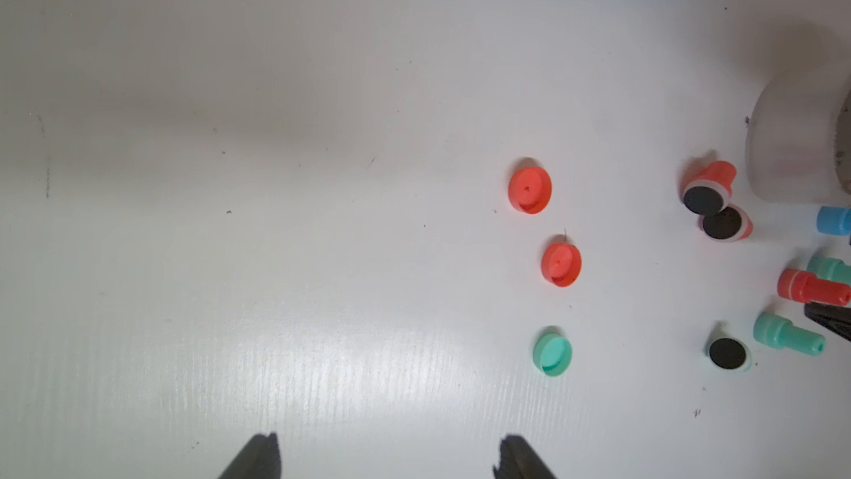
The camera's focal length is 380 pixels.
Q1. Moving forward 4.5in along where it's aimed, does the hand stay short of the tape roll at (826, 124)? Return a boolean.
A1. true

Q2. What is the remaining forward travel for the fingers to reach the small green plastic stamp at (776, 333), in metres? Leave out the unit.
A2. 0.192

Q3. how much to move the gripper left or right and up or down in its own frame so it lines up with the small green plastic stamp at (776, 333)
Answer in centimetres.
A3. right by 32.9, down by 12.5

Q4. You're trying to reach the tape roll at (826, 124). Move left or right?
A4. right

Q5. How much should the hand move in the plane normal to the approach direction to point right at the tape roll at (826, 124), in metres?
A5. right by 0.294, up by 0.037

